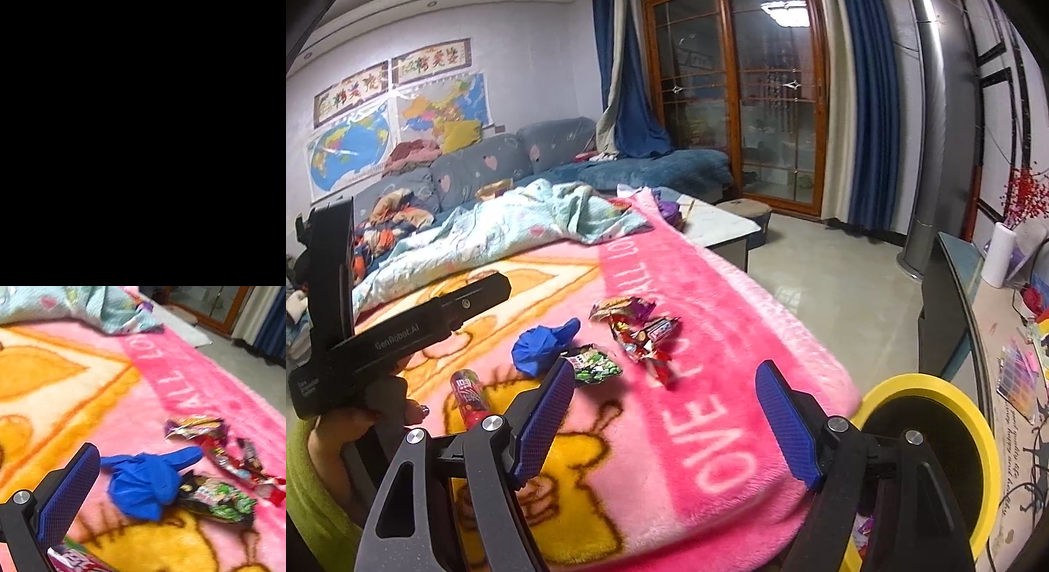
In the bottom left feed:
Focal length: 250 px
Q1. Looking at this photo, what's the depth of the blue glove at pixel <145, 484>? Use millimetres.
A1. 192

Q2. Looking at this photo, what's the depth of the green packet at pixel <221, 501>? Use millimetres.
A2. 207

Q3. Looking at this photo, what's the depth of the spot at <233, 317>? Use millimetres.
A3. 2073

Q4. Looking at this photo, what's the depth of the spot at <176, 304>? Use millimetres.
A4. 2343

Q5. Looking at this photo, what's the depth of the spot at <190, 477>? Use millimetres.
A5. 227

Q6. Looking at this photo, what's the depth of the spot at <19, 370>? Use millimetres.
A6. 288

